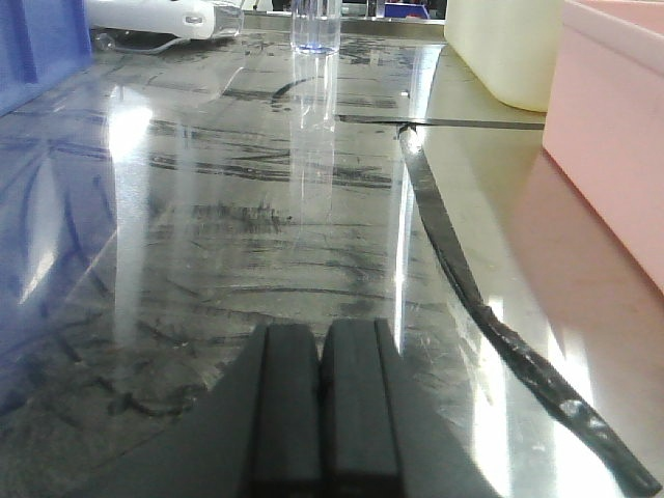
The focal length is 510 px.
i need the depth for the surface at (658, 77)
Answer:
Roughly 9.4 in.
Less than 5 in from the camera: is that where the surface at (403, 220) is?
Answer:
Nope.
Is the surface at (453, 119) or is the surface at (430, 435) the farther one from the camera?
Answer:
The surface at (453, 119).
